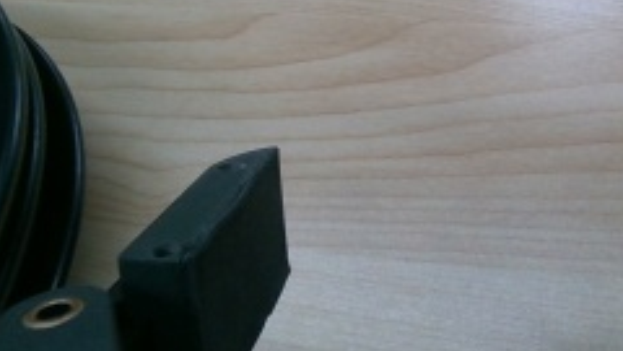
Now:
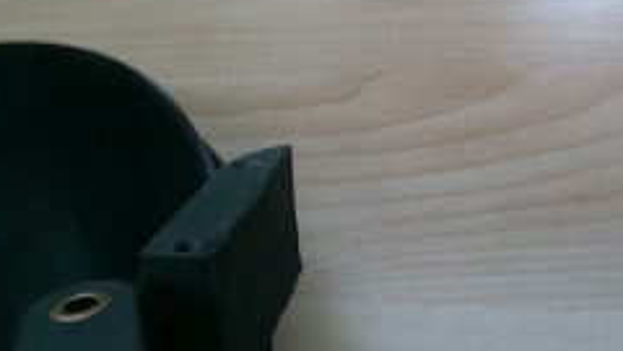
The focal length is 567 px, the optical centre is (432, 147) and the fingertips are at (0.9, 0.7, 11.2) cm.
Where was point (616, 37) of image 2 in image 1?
[509, 0]
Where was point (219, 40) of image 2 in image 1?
out of view
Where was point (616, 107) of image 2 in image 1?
[494, 68]
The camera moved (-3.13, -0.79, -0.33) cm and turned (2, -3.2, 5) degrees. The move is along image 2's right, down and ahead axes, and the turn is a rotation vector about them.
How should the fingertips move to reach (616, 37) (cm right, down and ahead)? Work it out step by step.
Match in image 1: (509, 0)
Lens distortion: small
Corrected for the turn = (509, 0) rotated by (-2, 3.2, -5) degrees = (528, 12)
Disparity in x = 528 - 616 = -88 px
Pixels from centre = 528 - 432 = 96 px
Depth = (focal length * move right - pixels from centre * move ahead) / disparity = (567 * (-3.13) - 96 * (-0.33)) / (-88) = (-1774.71 - (-31.68)) / (-88) = -1743.03 / (-88) = 19.8 cm
Right of the camera = (x - centre x) * depth / focal length = (616 - 432) * 19.8 / 567 = 6.4 cm
Down from the camera = (y - centre y) * depth / focal length = (37 - 147) * 19.8 / 567 = -3.8 cm
Offset = (right, down, depth) - fingertips = (6.4, -3.8, 19.8) - (0.9, 0.7, 11.2) = (5.5, -4.5, 8.6) cm
Between the fingers? no
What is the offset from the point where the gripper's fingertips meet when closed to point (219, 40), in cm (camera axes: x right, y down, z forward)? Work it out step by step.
Match in image 1: out of view, so can't triangulate
Depth by eye ≈ 23.3 cm
Right of the camera = (x - centre x) * depth / focal length = (219 - 432) * 23.3 / 567 = -8.8 cm
Down from the camera = (y - centre y) * depth / focal length = (40 - 147) * 23.3 / 567 = -4.4 cm
Offset = (right, down, depth) - fingertips = (-8.8, -4.4, 23.3) - (0.9, 0.7, 11.2) = (-9.7, -5.1, 12.1) cm
Between the fingers? no
